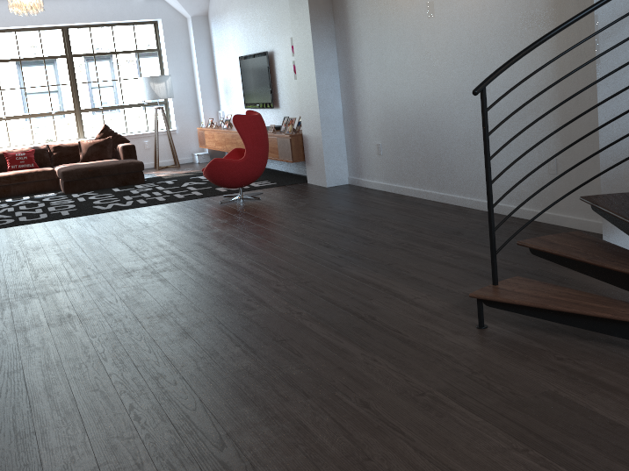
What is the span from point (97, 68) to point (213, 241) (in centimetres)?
808

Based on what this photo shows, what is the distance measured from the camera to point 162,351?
160 inches

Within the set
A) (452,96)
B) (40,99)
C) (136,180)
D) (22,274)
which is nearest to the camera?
(22,274)

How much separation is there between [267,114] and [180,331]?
25.3 ft

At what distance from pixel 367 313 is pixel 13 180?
8677 millimetres

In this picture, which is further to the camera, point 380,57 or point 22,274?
point 380,57

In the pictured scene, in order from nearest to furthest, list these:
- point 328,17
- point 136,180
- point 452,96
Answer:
point 452,96, point 328,17, point 136,180

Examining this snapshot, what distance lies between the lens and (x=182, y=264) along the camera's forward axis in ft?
19.8

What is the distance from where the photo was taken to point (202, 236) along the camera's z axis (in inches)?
278

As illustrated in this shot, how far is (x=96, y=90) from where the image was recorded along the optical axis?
542 inches

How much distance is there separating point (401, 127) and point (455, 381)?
5.09 metres

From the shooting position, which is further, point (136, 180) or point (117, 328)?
point (136, 180)

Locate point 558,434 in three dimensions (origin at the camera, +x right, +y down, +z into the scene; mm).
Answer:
(856, 701, 2713)

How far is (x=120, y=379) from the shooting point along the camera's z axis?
3743 mm

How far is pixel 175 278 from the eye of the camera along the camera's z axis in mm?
5605

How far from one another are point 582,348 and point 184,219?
17.4 feet

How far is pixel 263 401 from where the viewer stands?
330cm

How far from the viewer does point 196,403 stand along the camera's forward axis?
11.0 ft

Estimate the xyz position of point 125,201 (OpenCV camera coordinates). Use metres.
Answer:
(-2.36, -0.43, 9.88)

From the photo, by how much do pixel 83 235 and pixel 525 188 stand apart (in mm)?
4258

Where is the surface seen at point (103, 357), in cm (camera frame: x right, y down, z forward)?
(-108, 62, 408)

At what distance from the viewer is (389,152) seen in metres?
8.36

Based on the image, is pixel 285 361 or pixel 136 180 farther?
pixel 136 180
